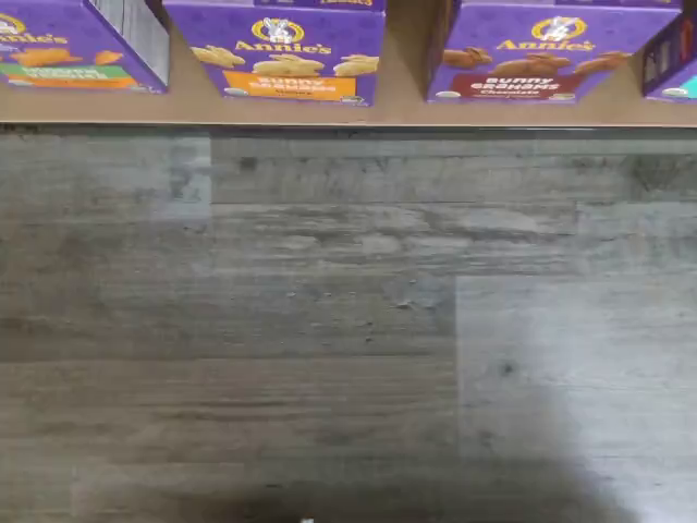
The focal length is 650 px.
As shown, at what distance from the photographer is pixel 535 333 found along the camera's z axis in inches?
26.24

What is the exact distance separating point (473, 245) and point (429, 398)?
16.1 centimetres

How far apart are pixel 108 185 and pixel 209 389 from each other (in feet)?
0.750

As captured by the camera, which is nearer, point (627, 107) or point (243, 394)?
point (627, 107)

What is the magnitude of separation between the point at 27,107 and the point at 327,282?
318 millimetres

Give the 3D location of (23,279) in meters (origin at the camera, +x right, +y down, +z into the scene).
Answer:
(-0.334, 0.006, 0.660)

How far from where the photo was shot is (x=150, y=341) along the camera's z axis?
660 mm

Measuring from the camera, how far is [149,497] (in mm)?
654

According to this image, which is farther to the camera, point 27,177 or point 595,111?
point 27,177

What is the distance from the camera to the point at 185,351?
660 millimetres

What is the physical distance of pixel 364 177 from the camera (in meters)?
0.670

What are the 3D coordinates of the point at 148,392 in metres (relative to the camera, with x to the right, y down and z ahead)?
(-0.209, 0.119, 0.658)

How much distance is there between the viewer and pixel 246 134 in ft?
2.197

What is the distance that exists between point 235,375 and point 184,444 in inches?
3.30

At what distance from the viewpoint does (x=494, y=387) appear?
66.4cm

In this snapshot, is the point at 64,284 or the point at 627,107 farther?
the point at 64,284

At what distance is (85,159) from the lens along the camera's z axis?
2.182ft

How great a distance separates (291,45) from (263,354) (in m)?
0.320

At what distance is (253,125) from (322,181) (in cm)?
9.7

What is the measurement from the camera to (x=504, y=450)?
662mm

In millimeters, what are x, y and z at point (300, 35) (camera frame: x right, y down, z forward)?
(-39, -158, 439)
